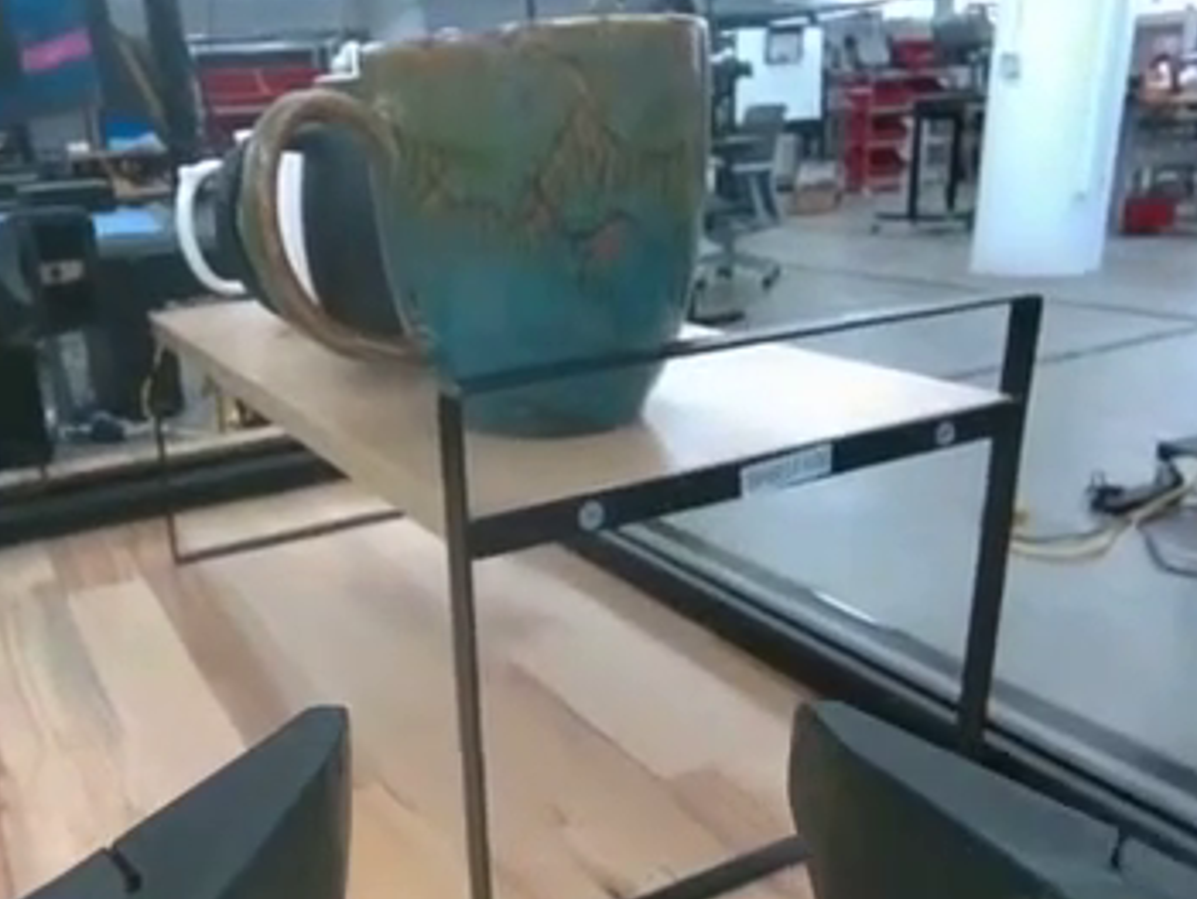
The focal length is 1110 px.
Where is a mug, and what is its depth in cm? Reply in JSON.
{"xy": [524, 124], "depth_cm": 28.8}
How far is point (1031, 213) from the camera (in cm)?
476.5
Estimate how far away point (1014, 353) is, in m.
0.35
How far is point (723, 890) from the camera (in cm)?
36.8
